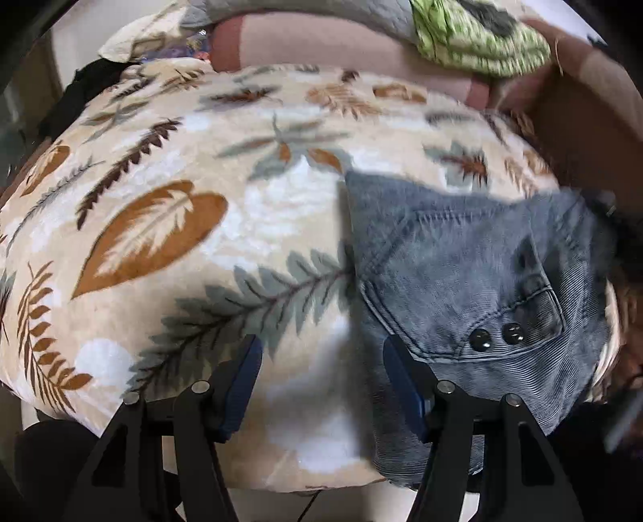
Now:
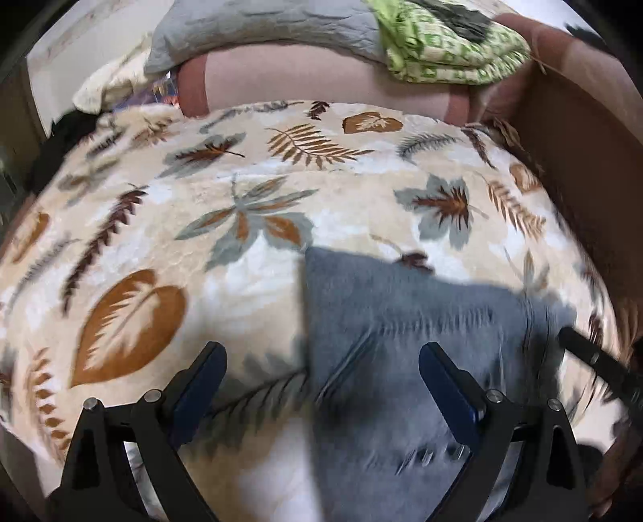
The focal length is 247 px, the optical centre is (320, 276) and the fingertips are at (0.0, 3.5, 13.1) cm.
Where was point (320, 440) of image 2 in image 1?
[366, 334]
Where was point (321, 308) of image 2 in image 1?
[361, 210]
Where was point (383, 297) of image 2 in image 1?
[416, 196]
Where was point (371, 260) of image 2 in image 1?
[406, 182]
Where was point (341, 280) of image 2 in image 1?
[378, 189]
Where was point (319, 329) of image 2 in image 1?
[360, 227]
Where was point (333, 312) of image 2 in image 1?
[372, 210]
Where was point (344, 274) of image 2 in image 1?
[380, 187]
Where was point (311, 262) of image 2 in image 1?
[351, 180]
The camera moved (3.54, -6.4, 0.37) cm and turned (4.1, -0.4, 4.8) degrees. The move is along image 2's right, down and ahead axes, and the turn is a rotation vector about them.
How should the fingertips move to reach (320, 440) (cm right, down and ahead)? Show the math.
Same point in image 1: (366, 334)
Lens distortion: too large to triangulate
Depth by eye ≈ 13.7 cm
Right of the camera ≈ 0.0 cm
Down from the camera ≈ 10.8 cm
Offset = (right, down, depth) - fingertips = (0.0, 10.8, 13.7) - (0.0, 3.5, 13.1) = (0.0, 7.3, 0.6) cm
Between the fingers? no
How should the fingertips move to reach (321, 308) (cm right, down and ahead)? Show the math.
Same point in image 1: (361, 210)
Lens distortion: small
Without the rotation = (361, 210) rotated by (-4.1, 0.4, -4.8) degrees = (357, 225)
Parallax in y = 225 - 308 = -83 px
Pixels from centre = 225 - 276 = -51 px
Depth = (focal length × move down - pixels from centre × move ahead) / parallax = (247 × (-6.4) - (-51) × 0.37) / (-83) = (-1580.8 - (-18.87)) / (-83) = -1561.93 / (-83) = 18.8 cm
Right of the camera = (x - centre x) × depth / focal length = (321 - 320) × 18.8 / 247 = 0.1 cm
Down from the camera = (y - centre y) × depth / focal length = (308 - 276) × 18.8 / 247 = 2.4 cm
Offset = (right, down, depth) - fingertips = (0.1, 2.4, 18.8) - (0.0, 3.5, 13.1) = (0.1, -1.1, 5.7) cm
Between the fingers? no
